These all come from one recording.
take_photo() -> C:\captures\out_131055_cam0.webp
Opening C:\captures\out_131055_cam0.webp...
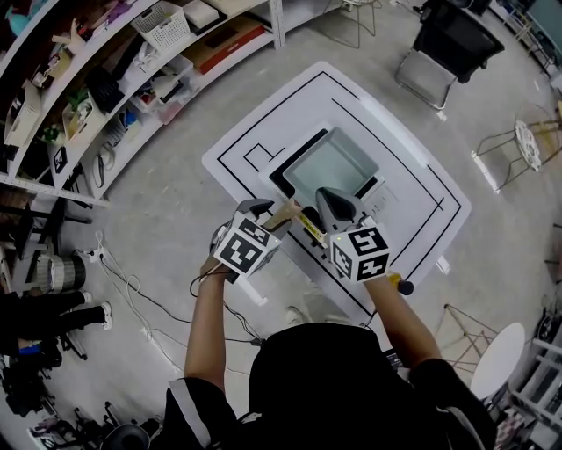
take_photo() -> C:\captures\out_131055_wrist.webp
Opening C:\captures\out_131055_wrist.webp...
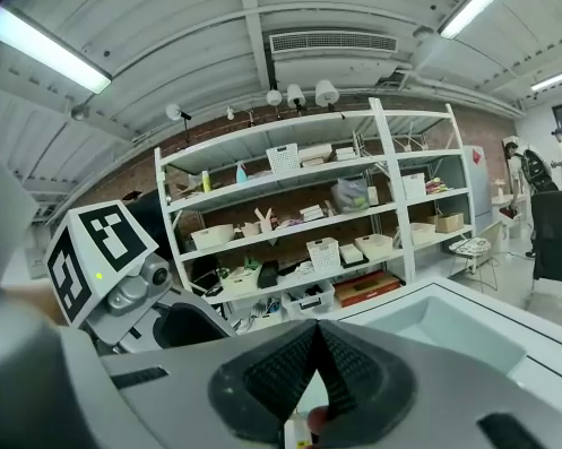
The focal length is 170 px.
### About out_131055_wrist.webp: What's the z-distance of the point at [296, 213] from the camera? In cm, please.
203

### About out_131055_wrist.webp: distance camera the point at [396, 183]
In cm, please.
124

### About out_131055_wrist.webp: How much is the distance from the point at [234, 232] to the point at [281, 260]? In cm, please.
68

